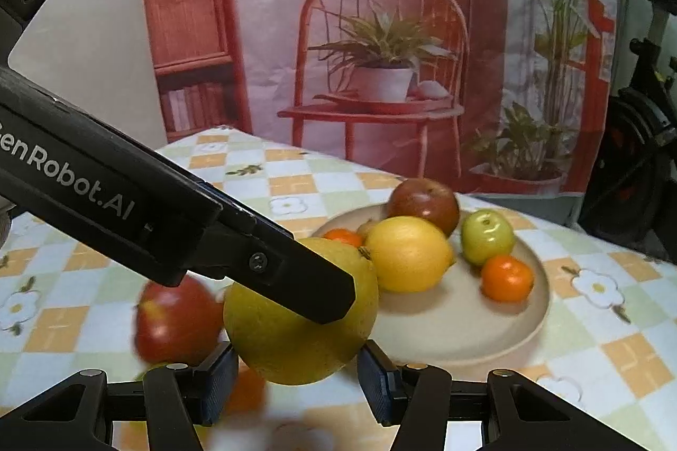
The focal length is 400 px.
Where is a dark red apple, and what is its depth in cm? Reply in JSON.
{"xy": [428, 199], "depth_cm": 30.5}
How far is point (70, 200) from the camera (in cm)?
6.4
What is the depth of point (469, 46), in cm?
79.5
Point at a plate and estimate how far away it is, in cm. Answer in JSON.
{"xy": [449, 325], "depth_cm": 26.0}
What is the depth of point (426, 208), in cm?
30.2
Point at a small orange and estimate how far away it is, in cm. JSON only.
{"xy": [505, 278], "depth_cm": 25.9}
